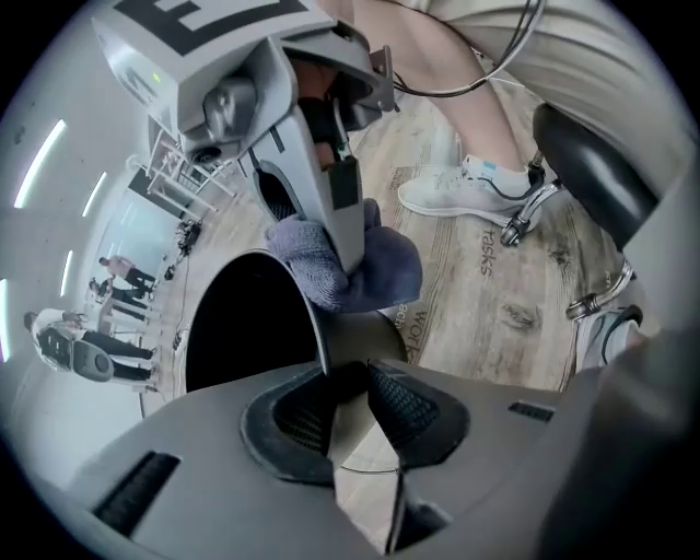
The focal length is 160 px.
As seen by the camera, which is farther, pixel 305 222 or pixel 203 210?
pixel 203 210

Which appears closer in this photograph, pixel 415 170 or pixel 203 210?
pixel 415 170

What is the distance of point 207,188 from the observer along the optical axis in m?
2.35

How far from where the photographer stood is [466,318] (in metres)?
0.25

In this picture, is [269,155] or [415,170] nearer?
[269,155]

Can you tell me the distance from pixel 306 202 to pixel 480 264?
0.33 meters

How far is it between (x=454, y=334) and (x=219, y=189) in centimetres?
270.8

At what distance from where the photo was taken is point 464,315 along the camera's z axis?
25.8 centimetres

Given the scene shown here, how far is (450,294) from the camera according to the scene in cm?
28.0

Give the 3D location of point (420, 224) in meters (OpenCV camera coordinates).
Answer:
(0.160, -0.127, 0.353)

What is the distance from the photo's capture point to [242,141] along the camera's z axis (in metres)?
0.07

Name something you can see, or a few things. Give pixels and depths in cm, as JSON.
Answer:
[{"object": "white sneaker", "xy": [454, 198], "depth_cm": 28.0}]

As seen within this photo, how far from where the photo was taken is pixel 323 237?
84 mm

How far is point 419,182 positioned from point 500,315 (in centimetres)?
32.4

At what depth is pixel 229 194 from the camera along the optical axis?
1.18 m

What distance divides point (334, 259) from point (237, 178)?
197.6 centimetres

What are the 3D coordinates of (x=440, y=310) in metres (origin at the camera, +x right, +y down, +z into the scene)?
(0.164, 0.056, 0.280)

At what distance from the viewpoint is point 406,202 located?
0.37 metres
